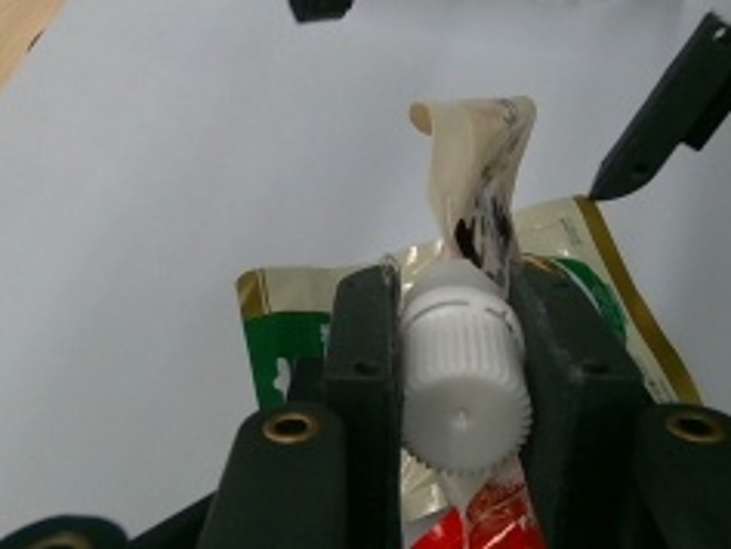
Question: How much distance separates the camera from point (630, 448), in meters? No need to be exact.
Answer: 0.08 meters

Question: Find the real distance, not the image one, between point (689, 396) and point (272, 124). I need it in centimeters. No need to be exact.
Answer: 26 centimeters

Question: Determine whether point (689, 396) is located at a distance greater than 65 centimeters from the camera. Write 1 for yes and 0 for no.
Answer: 0

